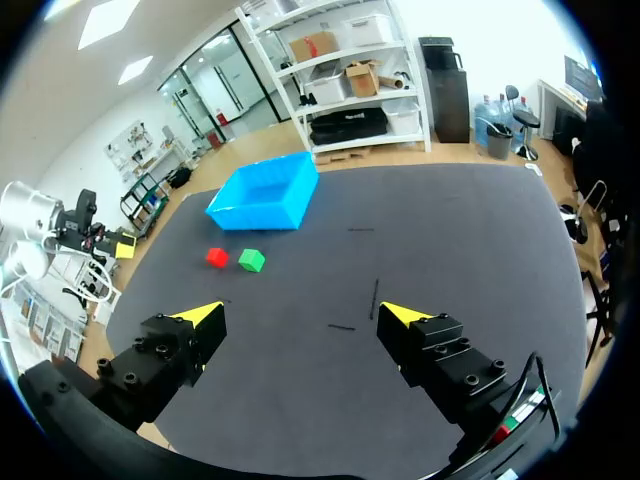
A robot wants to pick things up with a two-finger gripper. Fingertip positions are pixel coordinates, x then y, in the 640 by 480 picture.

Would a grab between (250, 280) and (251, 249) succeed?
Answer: Yes

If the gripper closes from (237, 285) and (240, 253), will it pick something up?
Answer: No

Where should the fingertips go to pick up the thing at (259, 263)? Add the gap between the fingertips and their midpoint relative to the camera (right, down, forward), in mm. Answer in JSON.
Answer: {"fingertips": [[249, 276], [263, 250]], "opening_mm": 57, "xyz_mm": [-94, 55, 375]}

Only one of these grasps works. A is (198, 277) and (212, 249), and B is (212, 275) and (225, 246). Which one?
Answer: B

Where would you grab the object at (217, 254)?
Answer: [[211, 270], [228, 249]]

